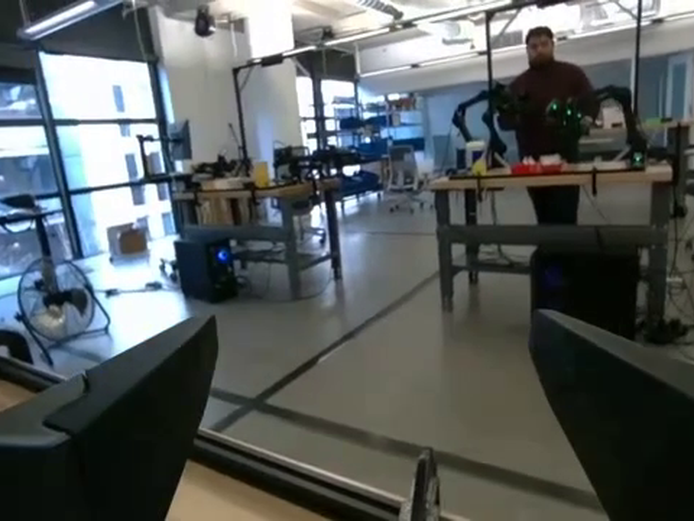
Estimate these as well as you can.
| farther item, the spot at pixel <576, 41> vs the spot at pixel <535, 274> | The spot at pixel <576, 41> |
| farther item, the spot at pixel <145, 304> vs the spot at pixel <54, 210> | The spot at pixel <54, 210> |
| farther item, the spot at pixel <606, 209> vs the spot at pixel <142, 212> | The spot at pixel <142, 212> |
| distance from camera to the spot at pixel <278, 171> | 13.0 feet |
